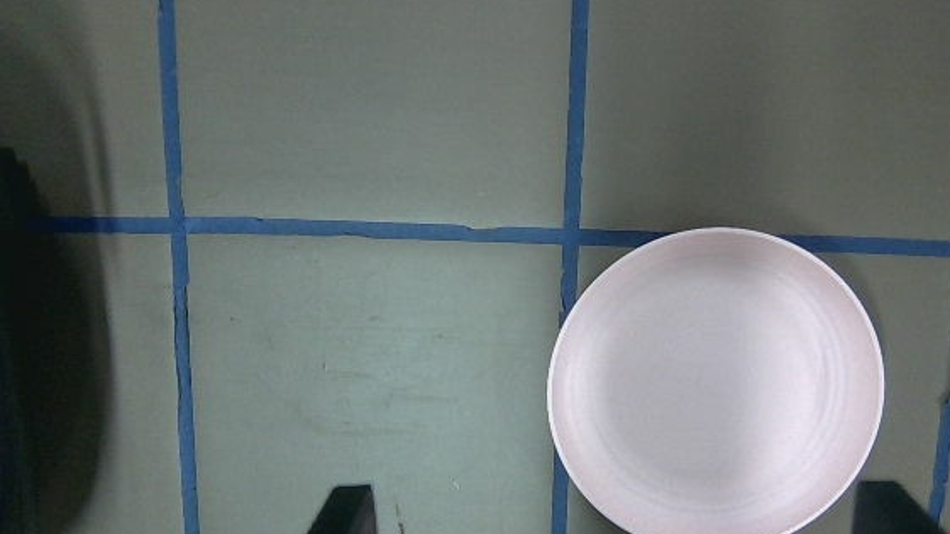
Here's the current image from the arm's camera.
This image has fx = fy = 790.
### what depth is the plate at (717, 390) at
490 millimetres

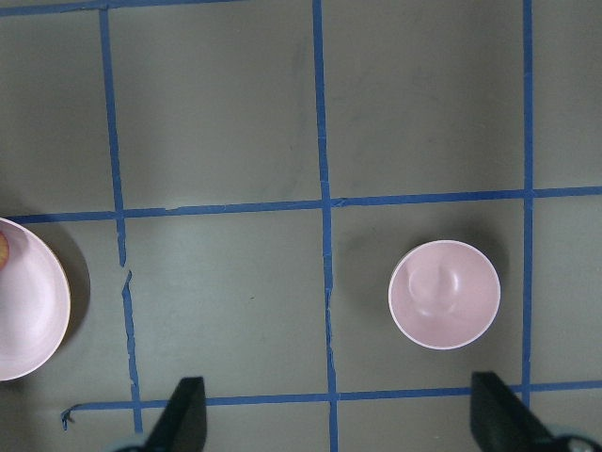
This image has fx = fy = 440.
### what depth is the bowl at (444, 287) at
525 millimetres

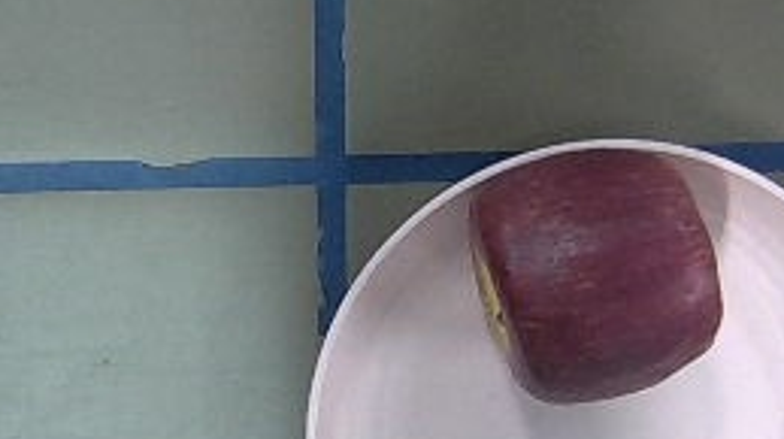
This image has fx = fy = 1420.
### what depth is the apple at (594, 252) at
402 millimetres

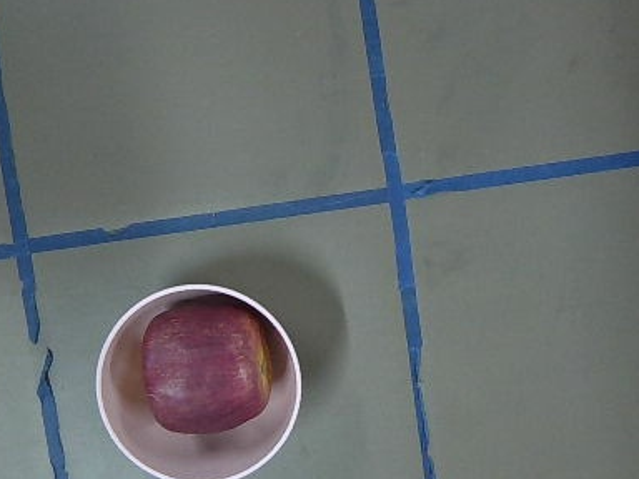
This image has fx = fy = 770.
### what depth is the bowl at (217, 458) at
487 millimetres

